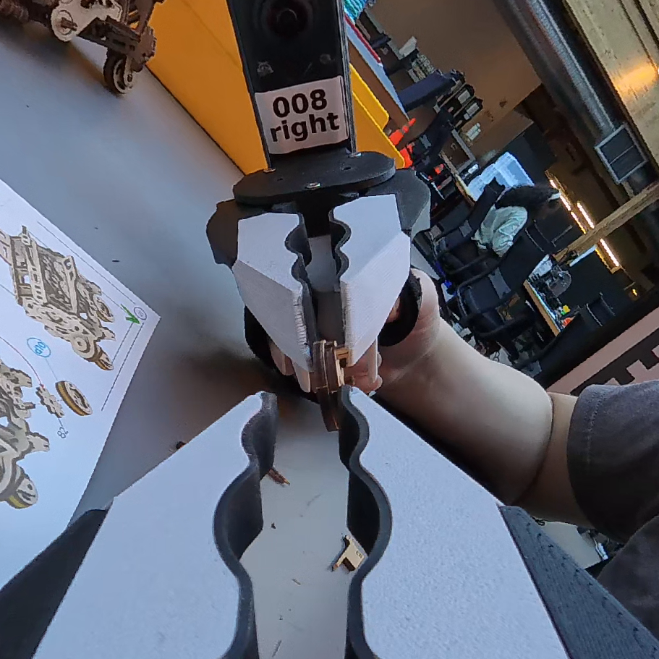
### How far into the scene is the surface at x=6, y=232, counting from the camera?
I'd say 21.9 cm.

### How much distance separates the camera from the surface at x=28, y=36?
34.4 cm from the camera.

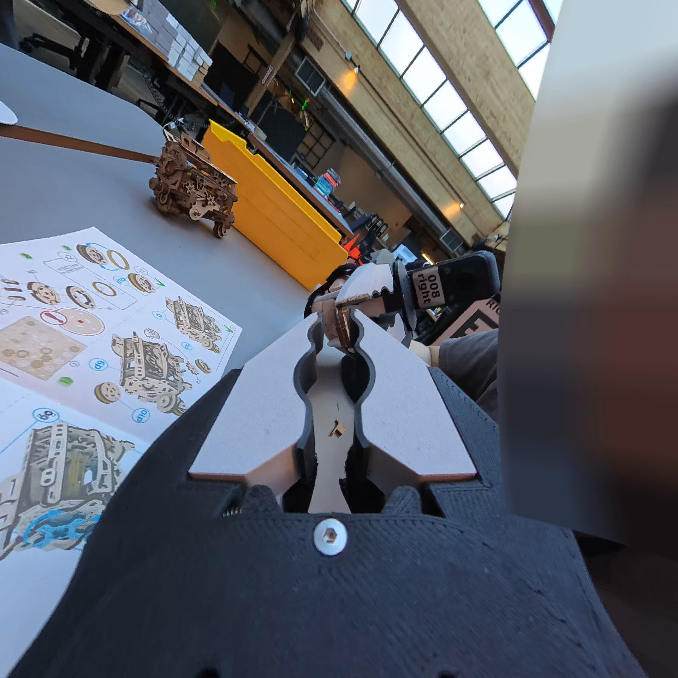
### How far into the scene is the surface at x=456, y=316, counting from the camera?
I'd say 85.4 cm.

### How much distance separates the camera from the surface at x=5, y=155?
21.6 cm from the camera.

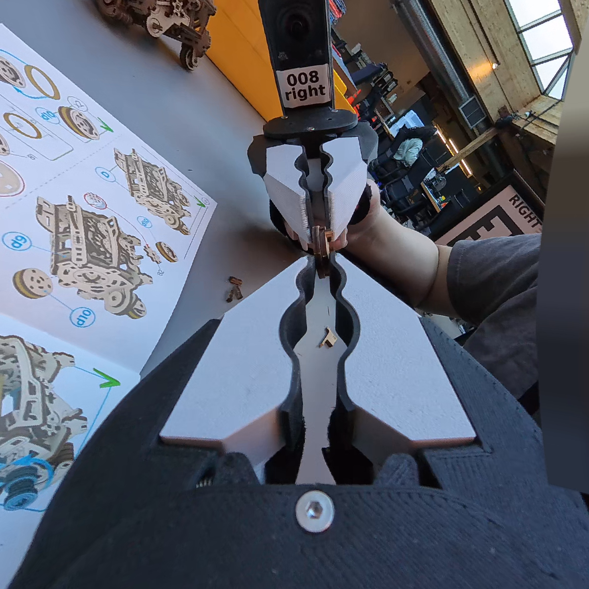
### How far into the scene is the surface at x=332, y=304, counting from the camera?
I'd say 30.9 cm.

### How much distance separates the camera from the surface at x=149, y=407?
7.5 cm from the camera.

